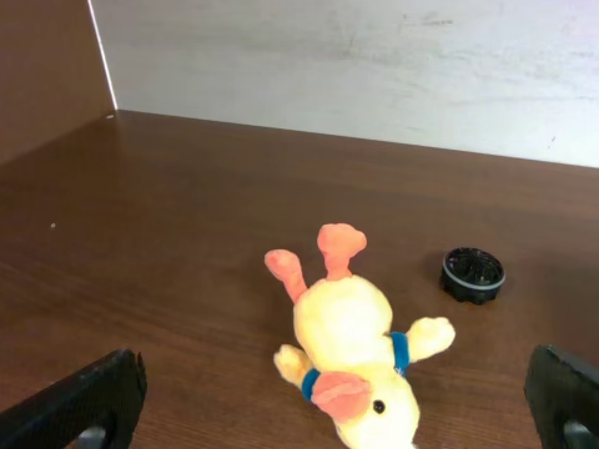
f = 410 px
What's the camera's distance to the surface at (122, 23) in cm? Just the number. Answer: 65.5
Determine the additional camera distance of the surface at (10, 240) over the surface at (469, 257). In cm, please. Just the number. Answer: 7.5
please estimate depth for the surface at (157, 302)
In cm, please. Just the number. Answer: 34.9
Depth estimate for the surface at (15, 76), please. In cm, please. Just the number. Answer: 57.5
At what distance from the camera does the surface at (174, 236) appear in cm? Just the number. Answer: 42.5
Distance, the surface at (406, 423) to the surface at (174, 236) in cm? Just the number. Answer: 29.4
Measure the straight-line distance from the surface at (157, 302) to the surface at (469, 257). In cm, please. Just the number. Answer: 27.3
What is the depth value of the surface at (406, 423) in cm? Just the number. Answer: 22.0
